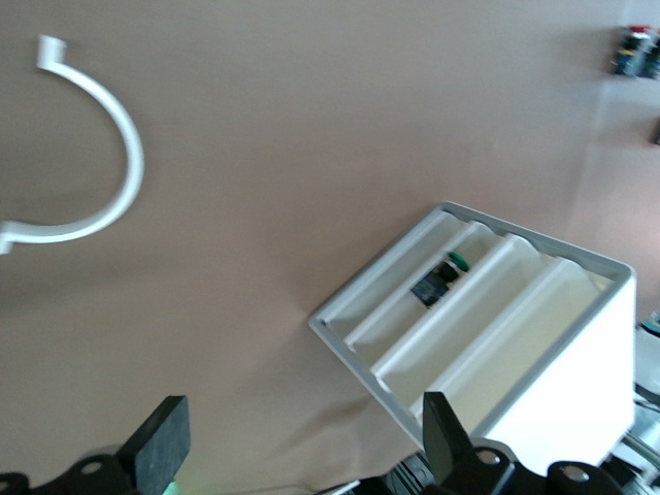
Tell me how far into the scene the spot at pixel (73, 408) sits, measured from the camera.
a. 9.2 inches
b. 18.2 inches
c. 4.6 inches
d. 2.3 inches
b.

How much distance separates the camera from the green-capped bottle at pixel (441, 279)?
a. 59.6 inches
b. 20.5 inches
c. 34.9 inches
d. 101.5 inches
b.

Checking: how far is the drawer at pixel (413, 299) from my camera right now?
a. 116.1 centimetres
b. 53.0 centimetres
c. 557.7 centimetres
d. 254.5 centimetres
b.

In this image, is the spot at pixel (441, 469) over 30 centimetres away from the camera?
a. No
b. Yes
a.

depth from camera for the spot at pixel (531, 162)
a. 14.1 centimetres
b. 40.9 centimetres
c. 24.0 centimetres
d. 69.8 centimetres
d.

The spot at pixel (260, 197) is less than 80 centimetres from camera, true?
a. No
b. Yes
b.

